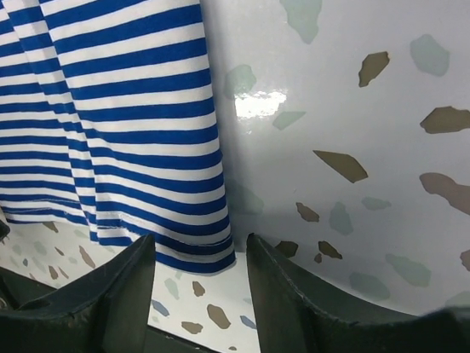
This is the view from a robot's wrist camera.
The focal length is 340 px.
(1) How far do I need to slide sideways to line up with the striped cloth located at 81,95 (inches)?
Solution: 2.0 inches to the left
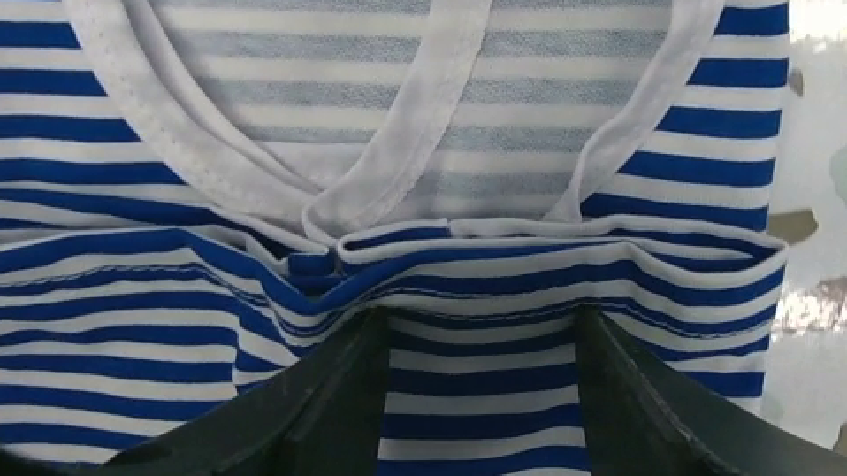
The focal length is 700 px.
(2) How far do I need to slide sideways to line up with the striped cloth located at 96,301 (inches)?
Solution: 3.3 inches to the left
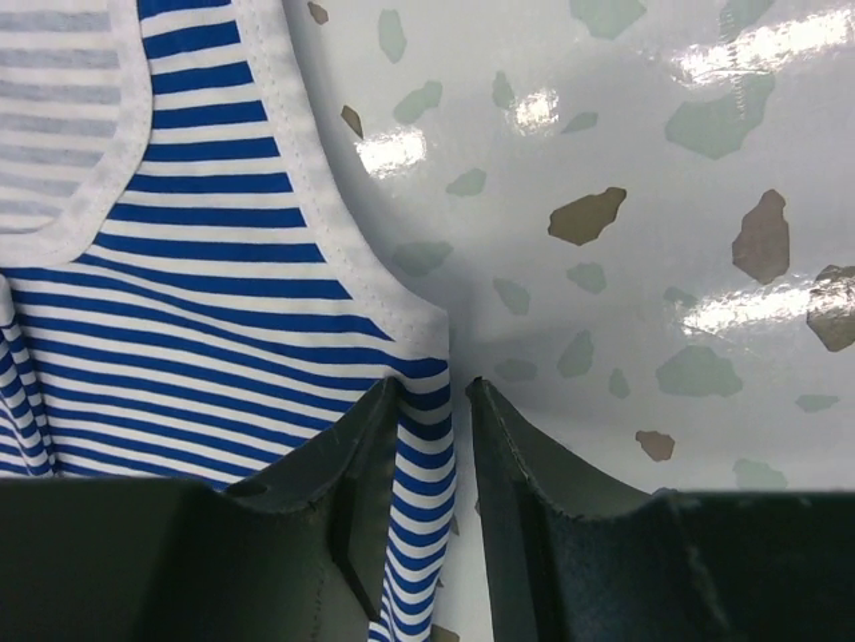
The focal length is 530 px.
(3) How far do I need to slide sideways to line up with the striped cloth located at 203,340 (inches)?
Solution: 3.0 inches to the left
